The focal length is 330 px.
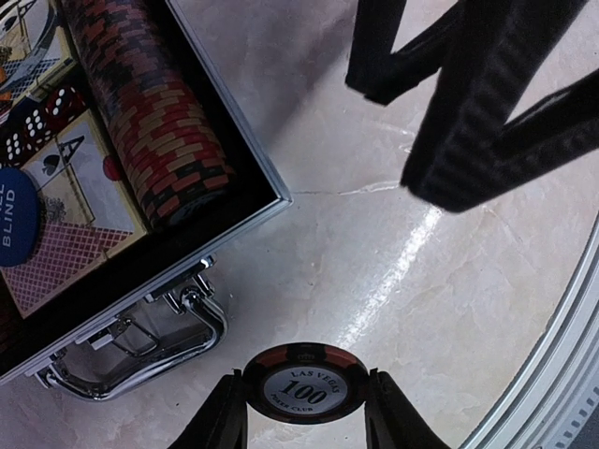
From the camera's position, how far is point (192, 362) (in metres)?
0.154

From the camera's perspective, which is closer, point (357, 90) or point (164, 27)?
point (357, 90)

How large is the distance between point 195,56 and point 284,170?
0.066 metres

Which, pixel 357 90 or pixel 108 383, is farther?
pixel 108 383

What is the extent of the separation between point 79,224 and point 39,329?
0.193 feet

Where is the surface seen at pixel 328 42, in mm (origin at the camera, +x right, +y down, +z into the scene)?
(15, -94, 152)

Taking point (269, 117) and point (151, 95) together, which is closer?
point (151, 95)

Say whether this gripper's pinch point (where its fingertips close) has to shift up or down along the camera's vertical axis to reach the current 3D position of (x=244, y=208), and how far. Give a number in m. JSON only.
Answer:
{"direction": "up", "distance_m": 0.057}

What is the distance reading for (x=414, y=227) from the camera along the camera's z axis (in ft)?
0.521

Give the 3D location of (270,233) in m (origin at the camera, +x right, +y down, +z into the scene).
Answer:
(-0.014, 0.004, 0.154)

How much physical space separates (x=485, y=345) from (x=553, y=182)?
0.110 metres

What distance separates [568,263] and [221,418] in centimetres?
22.1

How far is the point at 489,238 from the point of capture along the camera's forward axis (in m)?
0.162

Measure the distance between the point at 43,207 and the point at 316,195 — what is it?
0.427 ft

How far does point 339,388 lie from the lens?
0.298ft

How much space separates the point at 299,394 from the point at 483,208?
5.35 inches

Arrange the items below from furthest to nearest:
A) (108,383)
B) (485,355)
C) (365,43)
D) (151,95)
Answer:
(485,355) → (108,383) → (151,95) → (365,43)

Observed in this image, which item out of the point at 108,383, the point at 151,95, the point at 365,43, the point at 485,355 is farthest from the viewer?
the point at 485,355

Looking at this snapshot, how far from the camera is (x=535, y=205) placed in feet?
0.539

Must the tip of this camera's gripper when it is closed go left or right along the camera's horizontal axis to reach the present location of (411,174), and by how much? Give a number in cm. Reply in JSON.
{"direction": "right", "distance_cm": 1.8}

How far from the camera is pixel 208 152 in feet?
0.372

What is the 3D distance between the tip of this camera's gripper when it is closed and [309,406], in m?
0.008

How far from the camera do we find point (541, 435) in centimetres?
17.1

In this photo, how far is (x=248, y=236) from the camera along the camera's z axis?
0.503 ft

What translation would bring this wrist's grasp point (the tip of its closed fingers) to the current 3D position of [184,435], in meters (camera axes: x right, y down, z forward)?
(-0.027, -0.004, -0.034)

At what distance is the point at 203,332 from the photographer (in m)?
0.151

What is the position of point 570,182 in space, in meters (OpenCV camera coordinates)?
(0.178, -0.028, 0.166)
